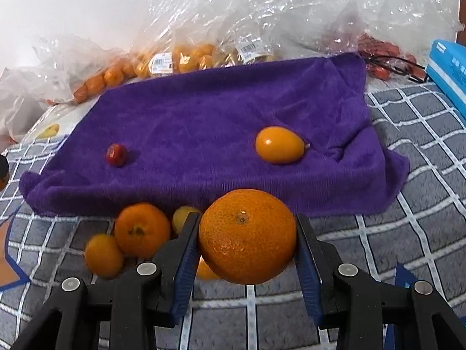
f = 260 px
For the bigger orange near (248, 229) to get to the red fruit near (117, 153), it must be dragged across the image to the left.
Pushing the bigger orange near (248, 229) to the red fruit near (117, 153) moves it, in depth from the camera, farther
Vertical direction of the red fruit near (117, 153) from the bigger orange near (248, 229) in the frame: up
